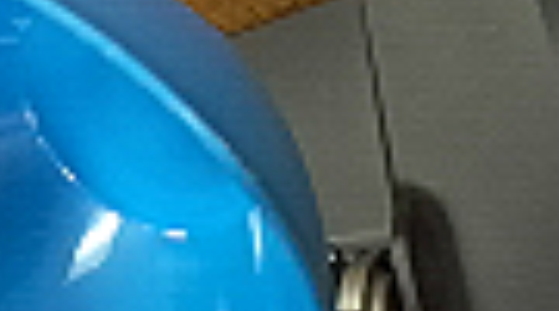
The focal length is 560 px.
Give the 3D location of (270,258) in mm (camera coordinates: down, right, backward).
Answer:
(30, -3, -167)

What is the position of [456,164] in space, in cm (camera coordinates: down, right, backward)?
(0.6, 12.9, -42.6)

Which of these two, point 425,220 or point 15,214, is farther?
point 425,220

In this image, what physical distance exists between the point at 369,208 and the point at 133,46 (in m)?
0.394

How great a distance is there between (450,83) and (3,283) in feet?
1.150

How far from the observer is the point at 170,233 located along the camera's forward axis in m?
0.195

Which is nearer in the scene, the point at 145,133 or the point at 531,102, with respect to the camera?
the point at 145,133

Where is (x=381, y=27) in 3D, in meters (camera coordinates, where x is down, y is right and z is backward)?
(-0.106, 0.084, -0.469)

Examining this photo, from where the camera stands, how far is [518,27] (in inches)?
16.67

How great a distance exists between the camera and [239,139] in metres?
0.099

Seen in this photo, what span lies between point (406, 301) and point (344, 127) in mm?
170

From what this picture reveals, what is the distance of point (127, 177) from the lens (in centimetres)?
19.2

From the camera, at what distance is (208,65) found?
10.8cm

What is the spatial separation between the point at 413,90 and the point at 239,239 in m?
0.302

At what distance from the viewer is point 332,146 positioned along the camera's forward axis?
19.79 inches

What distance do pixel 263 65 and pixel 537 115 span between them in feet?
0.867

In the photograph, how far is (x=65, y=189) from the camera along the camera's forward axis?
197 mm

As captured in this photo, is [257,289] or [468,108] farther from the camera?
[468,108]

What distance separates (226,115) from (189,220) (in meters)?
0.097

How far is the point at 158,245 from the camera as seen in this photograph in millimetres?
196

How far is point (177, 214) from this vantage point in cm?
19.2
